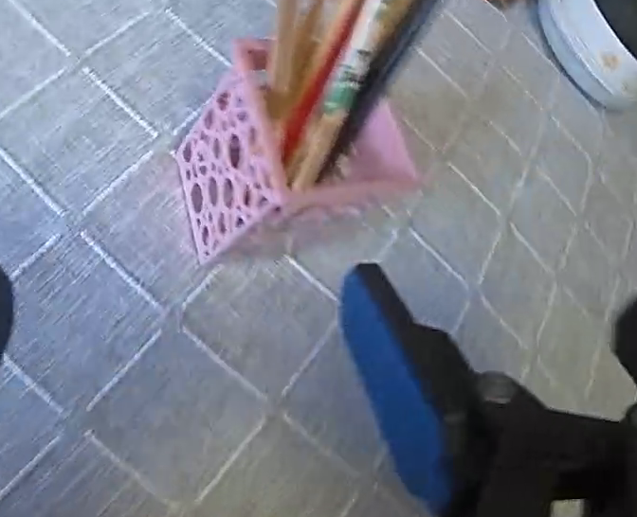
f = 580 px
Query: depth check: the surface at x=312, y=294 vs the surface at x=305, y=49, which is farther
Result: The surface at x=312, y=294
Query: How far from the camera would you say the surface at x=100, y=444 is?
Result: 9.7 in
Query: What's the camera depth reading for the basket at x=249, y=183?
Result: 9.3 in
Query: Does the surface at x=204, y=159 lie farther from the camera than the surface at x=456, y=303? Reply YES or NO.
Result: NO
Query: From where this photo was taken, how far away is the surface at x=209, y=227?
Result: 10.9 in
